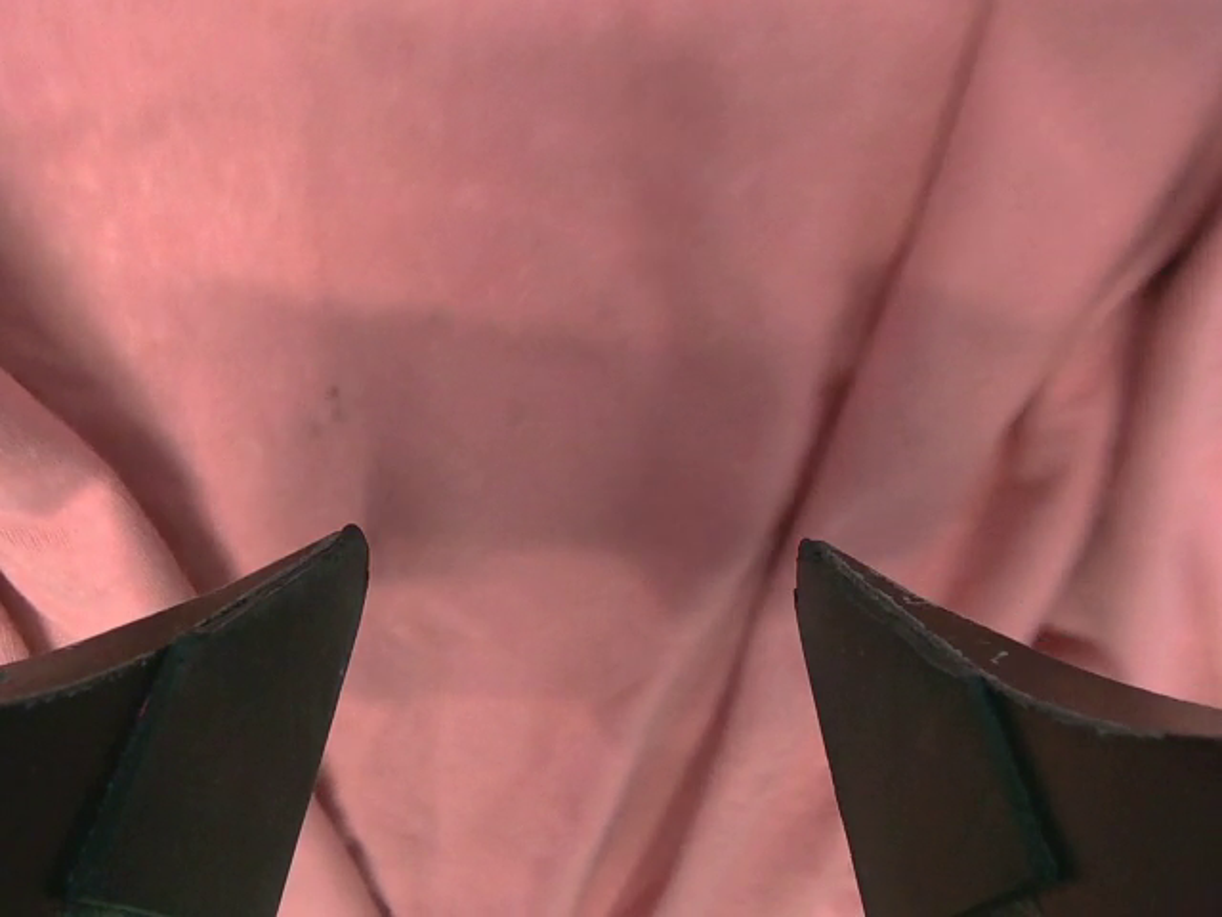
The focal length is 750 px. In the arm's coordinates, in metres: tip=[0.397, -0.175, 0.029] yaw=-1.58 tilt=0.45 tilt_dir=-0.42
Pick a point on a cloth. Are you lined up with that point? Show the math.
Cloth: pixel (600, 300)
Where the gripper would land: (567, 508)
Error right in the picture ~ 0.007 m
Error up in the picture ~ 0.046 m
Picture right, in the arm's axes = (cos(yaw), sin(yaw)) = (cos(-1.58), sin(-1.58)) = (-0.009, -1.000)
Picture up, in the arm's axes = (-sin(yaw), cos(yaw)) = (1.000, -0.009)
Move = error right * picture right + error up * picture up = 0.007 * (-0.009, -1.000) + 0.046 * (1.000, -0.009) = (0.046, -0.007) m
Goal = tip + move = (0.397, -0.175) + (0.046, -0.007) = (0.443, -0.182) m
Distance to move = sqrt(0.046**2 + (-0.007)**2) = 0.047 m
Lined up (within 0.02 m)? 0.047 >= 0.02, so no
